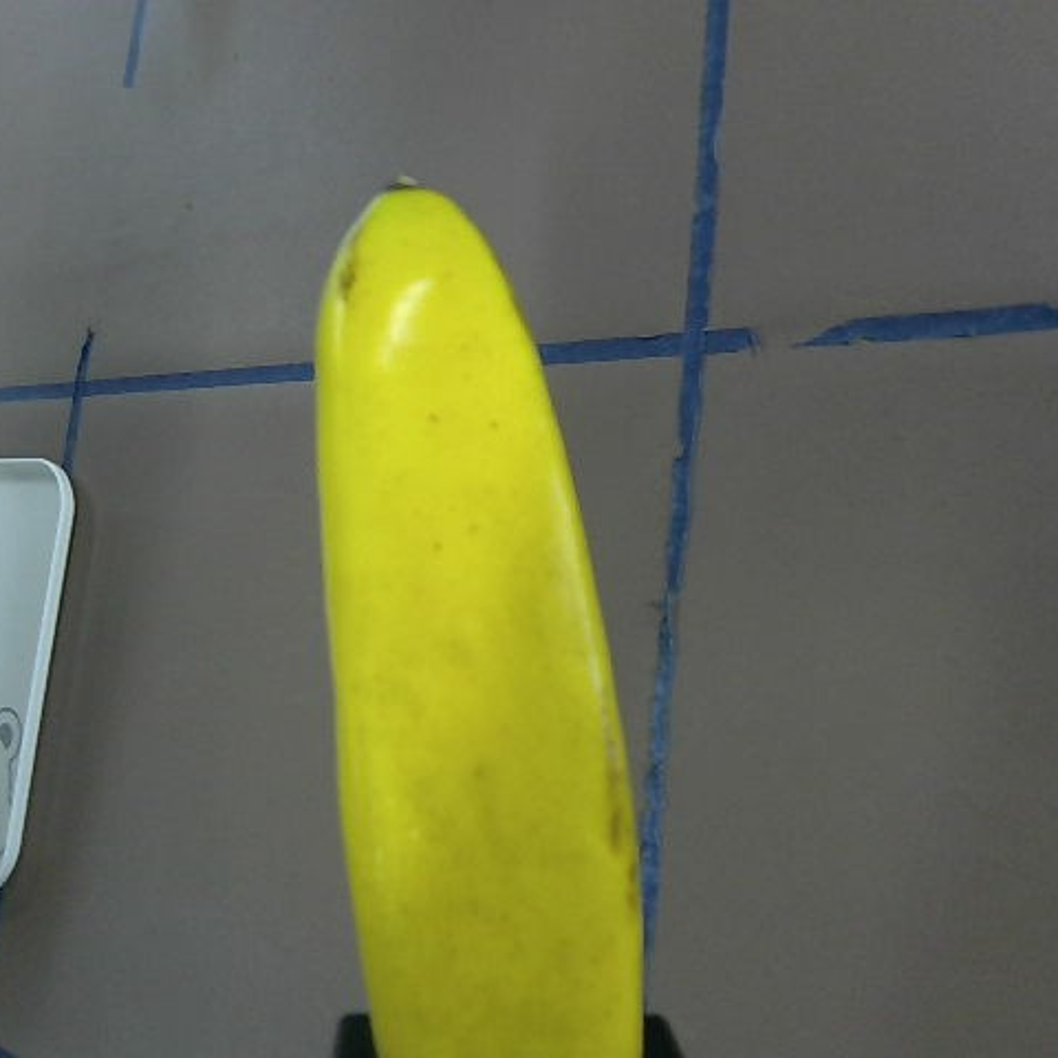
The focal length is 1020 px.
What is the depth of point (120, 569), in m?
0.60
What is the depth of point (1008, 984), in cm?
32.6
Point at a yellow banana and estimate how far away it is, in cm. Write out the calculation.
Position in the image: (483, 765)
Opposite edges: (332, 635), (600, 615)
Size in the image = √((600 - 332)² + (635 - 615)²) = 269 px
Actual size ≈ 3.3 cm
Depth = focal length × actual size / size in the image = 1020 × 3.3 / 269 = 12.5 cm
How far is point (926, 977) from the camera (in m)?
0.34
